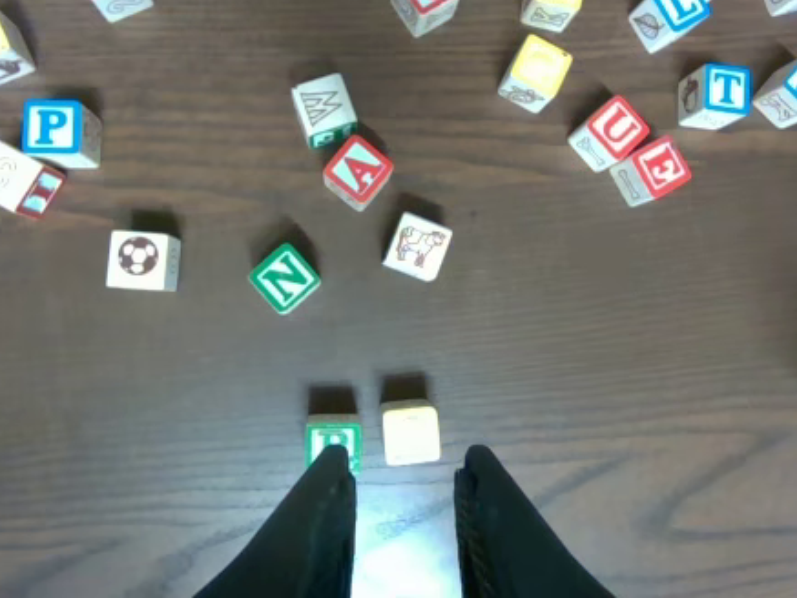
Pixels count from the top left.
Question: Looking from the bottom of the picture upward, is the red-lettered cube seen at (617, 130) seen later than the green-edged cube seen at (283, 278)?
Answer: yes

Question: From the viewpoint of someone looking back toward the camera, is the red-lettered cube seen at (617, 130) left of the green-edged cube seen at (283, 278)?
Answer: yes

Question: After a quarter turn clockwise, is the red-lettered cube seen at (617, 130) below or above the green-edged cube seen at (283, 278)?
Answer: below

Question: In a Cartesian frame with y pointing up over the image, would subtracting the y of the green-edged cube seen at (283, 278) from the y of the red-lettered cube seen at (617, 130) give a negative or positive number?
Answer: positive

